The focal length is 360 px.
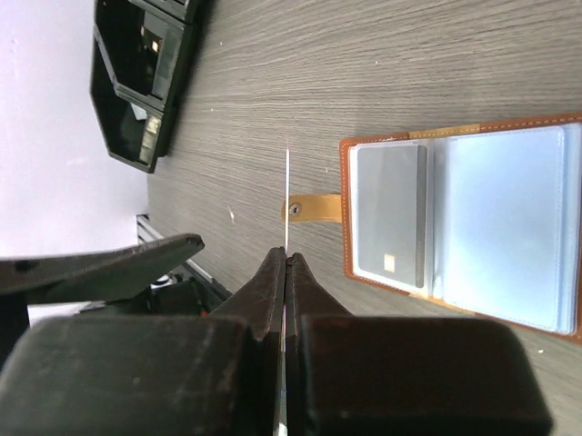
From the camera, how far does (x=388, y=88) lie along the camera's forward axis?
22.4 cm

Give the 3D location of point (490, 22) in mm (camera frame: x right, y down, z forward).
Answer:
(98, -96, 173)

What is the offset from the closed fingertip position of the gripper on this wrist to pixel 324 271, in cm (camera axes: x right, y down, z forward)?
(2.9, 2.7, 14.7)

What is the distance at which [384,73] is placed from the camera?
0.739 feet

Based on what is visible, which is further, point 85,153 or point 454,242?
point 85,153

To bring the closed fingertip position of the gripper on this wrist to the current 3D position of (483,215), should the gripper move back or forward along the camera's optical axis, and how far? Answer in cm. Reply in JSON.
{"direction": "forward", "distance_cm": 2.9}

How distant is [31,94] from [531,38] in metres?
0.673

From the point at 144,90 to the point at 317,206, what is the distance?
1.019 ft

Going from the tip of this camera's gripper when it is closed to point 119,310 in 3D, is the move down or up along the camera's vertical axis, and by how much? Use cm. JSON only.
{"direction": "down", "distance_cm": 8.5}

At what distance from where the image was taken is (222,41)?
375 millimetres

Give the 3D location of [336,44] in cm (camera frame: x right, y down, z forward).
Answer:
(3.2, -12.4, 25.3)

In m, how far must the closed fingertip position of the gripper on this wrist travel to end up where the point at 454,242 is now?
0.101

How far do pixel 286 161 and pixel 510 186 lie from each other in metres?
0.187

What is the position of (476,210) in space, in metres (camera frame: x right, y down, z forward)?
(0.094, -0.004, 0.181)

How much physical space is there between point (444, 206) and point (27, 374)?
7.73 inches

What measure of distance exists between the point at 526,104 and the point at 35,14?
679 millimetres

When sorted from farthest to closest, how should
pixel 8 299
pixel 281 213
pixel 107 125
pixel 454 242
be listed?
pixel 107 125 → pixel 281 213 → pixel 454 242 → pixel 8 299

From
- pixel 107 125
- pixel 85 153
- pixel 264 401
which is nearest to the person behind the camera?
pixel 264 401

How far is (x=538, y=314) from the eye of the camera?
0.542 ft

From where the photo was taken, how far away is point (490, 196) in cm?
17.4

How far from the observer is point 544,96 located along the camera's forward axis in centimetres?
16.0

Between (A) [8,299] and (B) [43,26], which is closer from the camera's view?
(A) [8,299]

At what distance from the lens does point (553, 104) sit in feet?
0.519

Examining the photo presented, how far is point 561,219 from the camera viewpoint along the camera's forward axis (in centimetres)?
15.3

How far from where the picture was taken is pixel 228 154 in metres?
0.397

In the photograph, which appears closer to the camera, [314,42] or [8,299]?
[8,299]

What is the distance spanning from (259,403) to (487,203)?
0.521 ft
